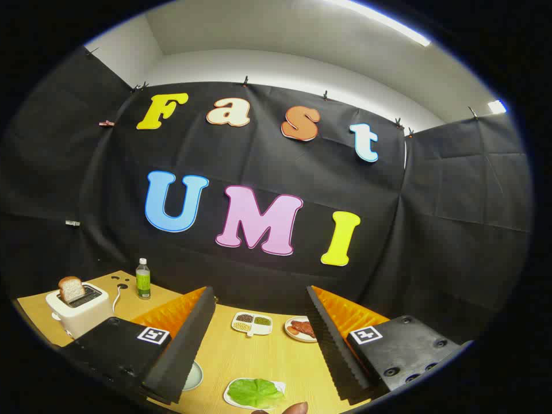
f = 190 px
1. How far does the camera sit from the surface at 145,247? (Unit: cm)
~76.9 centimetres
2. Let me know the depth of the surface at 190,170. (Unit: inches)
~32.8 inches
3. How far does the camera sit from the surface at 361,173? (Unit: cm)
~91.4 centimetres
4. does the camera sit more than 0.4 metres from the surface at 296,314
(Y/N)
Y
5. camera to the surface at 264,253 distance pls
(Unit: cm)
~81.3 centimetres
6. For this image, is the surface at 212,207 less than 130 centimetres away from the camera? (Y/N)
Y
